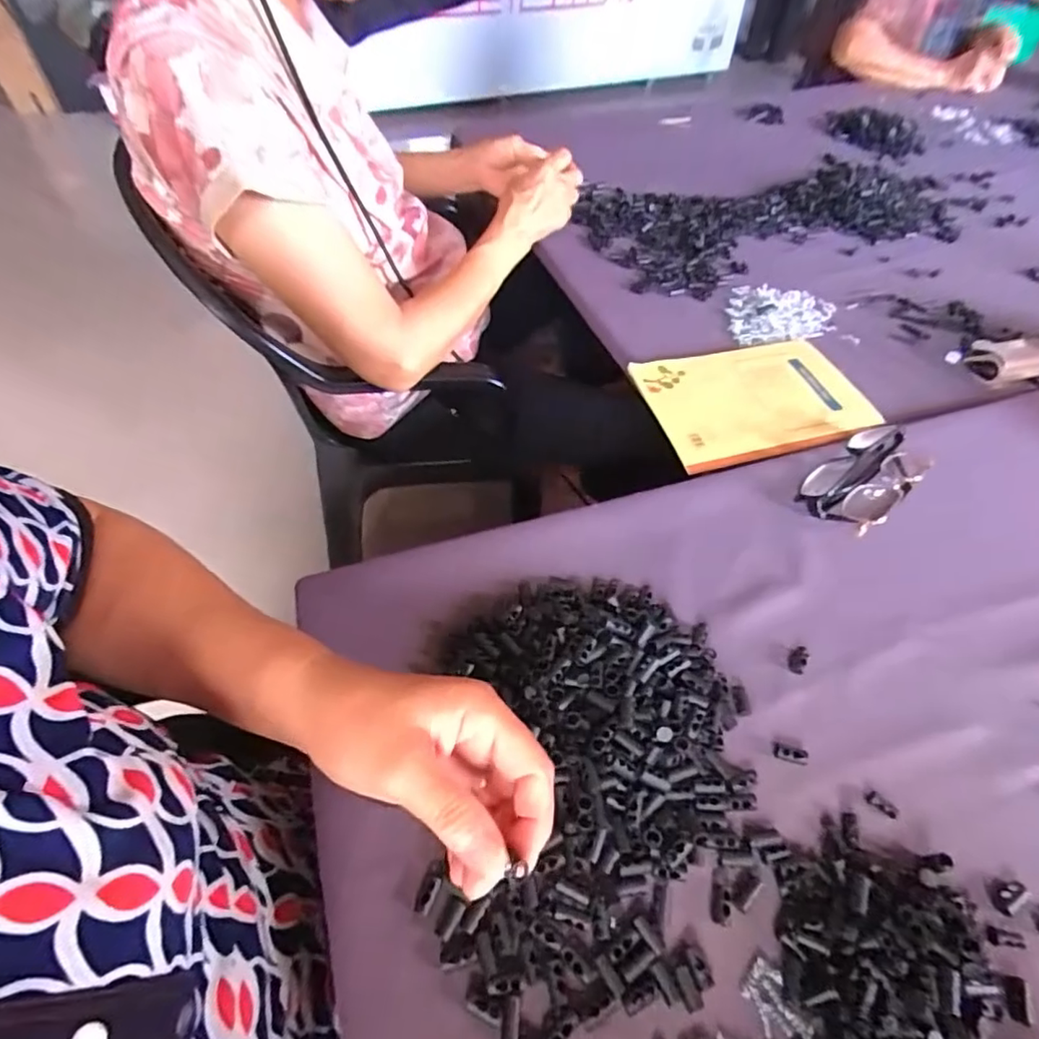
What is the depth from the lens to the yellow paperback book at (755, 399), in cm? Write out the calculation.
Edge pixels: (628, 366), (883, 423)
Real size parallel to the image plane ≈ 25.8 cm
Apparent size = √((883 − 628)² + (423 − 366)²) = 261 px
Focal length ≈ 570 px
Distance = focal length × real size / apparent size = 570 × 25.8 / 261 = 56.3 cm
